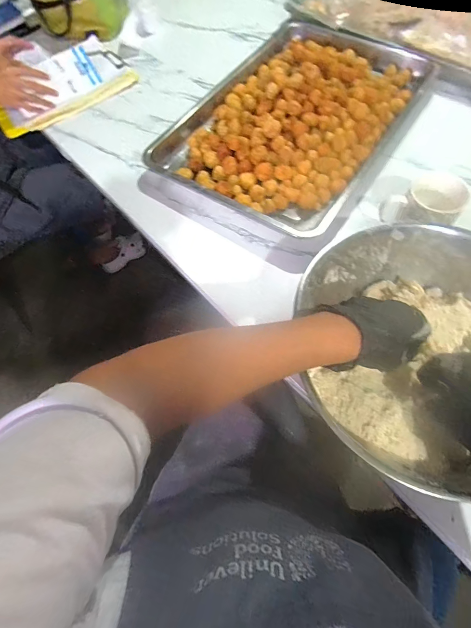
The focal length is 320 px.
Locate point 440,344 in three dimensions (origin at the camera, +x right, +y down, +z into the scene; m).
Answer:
(0.271, 0.040, 0.424)

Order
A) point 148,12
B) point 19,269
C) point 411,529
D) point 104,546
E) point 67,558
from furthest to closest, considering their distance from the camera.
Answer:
point 19,269 → point 148,12 → point 411,529 → point 104,546 → point 67,558

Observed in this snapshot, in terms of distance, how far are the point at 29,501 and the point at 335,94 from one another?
2.558ft

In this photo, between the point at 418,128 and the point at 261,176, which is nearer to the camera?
the point at 261,176

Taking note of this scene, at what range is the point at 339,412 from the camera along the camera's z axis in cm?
37.0

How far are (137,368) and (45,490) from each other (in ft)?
0.361

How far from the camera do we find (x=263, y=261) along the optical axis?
0.560 m

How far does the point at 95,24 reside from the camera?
902 mm

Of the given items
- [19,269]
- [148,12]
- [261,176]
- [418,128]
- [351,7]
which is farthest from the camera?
[19,269]

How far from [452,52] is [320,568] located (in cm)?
94.6

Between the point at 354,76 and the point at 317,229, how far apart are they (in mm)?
430

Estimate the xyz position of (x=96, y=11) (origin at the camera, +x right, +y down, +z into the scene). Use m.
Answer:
(-0.386, -0.841, 0.892)

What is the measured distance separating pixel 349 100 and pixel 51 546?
31.71 inches

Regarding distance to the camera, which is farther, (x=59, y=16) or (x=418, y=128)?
(x=59, y=16)

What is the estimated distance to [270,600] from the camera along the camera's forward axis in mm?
169

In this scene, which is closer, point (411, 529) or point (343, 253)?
point (343, 253)

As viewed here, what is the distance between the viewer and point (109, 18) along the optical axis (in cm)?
90.8

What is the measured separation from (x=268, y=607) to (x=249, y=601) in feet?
0.035

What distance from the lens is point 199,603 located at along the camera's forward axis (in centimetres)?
17.4

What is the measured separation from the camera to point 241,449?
0.467 meters

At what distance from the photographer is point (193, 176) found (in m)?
0.643

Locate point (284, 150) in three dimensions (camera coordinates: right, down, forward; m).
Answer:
(0.092, -0.303, 0.598)

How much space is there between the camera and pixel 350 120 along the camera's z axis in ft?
2.145
